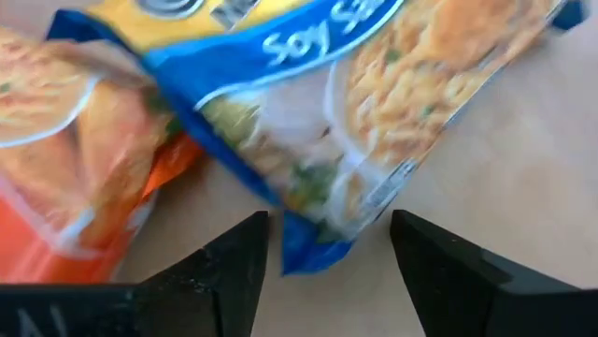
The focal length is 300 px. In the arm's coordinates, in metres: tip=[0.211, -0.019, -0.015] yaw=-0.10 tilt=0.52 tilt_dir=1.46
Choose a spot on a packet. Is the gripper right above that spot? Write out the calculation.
Packet: pixel (397, 60)
Going straight down, the gripper lands at: (329, 221)
Gap right in the picture ≈ 0.017 m
Gap up in the picture ≈ 0.047 m
Picture right, in the arm's axes = (cos(yaw), sin(yaw)) = (cos(-0.10), sin(-0.10)) = (0.995, -0.100)
Picture up, in the arm's axes = (-sin(yaw), cos(yaw)) = (0.100, 0.995)
Move = gap right × picture right + gap up × picture up = 0.017 × (0.995, -0.100) + 0.047 × (0.100, 0.995) = (0.022, 0.045) m
Goal = tip + move = (0.211, -0.019) + (0.022, 0.045) = (0.233, 0.026) m
Length of the move = √(0.022² + 0.045²) = 0.050 m
Lined up (within 0.02 m)? 0.050 ≥ 0.02, so no
